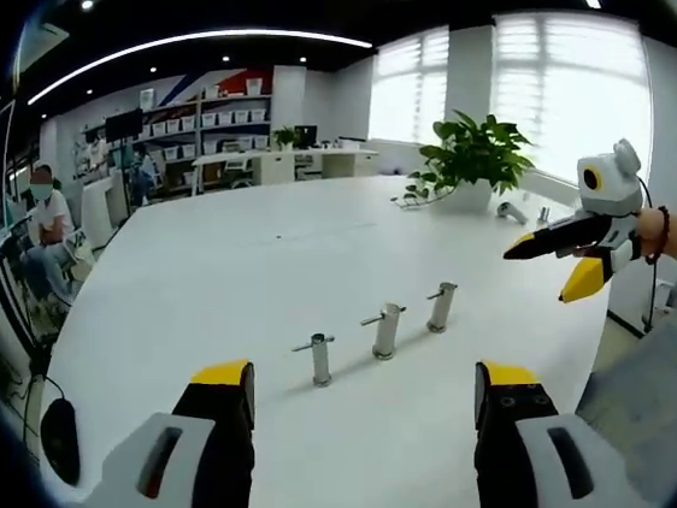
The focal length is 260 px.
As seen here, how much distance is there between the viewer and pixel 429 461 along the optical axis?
0.488 feet

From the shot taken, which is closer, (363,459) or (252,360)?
(363,459)

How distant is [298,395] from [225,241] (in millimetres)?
409

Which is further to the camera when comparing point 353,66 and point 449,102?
point 353,66

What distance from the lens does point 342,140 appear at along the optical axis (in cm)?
382.8

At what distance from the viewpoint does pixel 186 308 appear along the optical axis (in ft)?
1.046

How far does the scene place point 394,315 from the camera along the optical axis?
236 millimetres

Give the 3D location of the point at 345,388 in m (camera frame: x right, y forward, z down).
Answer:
(0.004, 0.227, 0.132)

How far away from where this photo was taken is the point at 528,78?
1.500 metres

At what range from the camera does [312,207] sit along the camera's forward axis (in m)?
0.760

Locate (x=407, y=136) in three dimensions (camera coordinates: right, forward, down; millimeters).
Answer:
(994, 3377, -1737)

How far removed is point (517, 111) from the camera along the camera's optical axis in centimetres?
175.6

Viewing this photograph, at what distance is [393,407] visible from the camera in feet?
0.672

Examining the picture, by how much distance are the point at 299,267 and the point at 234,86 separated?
550.3 cm

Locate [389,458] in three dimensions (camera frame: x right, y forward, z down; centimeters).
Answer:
(3.8, 15.7, 16.8)

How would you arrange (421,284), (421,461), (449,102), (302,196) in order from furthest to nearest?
(449,102), (302,196), (421,284), (421,461)

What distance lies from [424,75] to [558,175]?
229.1cm

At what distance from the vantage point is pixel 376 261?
46.2 centimetres

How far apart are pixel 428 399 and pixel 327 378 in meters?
0.102

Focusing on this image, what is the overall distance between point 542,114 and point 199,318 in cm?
276.2

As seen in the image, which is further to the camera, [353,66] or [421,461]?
[353,66]

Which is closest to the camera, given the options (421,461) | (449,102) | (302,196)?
(421,461)

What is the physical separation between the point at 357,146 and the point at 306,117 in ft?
6.559
